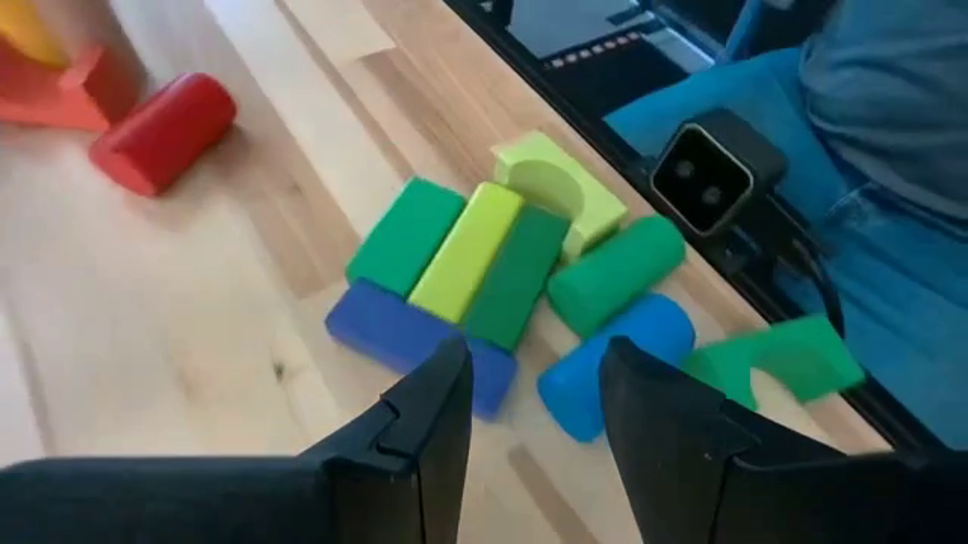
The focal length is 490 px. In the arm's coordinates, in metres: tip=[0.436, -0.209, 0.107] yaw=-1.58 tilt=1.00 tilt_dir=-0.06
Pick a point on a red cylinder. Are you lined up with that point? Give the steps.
Red cylinder: at (164, 135)
Going straight down, the gripper lands at: (497, 475)
Gap right in the picture ≈ -0.152 m
Gap up in the picture ≈ 0.132 m
Picture right, in the arm's axes = (cos(yaw), sin(yaw)) = (cos(-1.58), sin(-1.58)) = (-0.009, -1.000)
Picture up, in the arm's axes = (-sin(yaw), cos(yaw)) = (1.000, -0.009)
Move = gap right × picture right + gap up × picture up = -0.152 × (-0.009, -1.000) + 0.132 × (1.000, -0.009) = (0.133, 0.151) m
Goal = tip + move = (0.436, -0.209) + (0.133, 0.151) = (0.569, -0.058) m
Length of the move = √(0.133² + 0.151²) = 0.201 m
Lined up (within 0.02 m)? 0.201 ≥ 0.02, so no
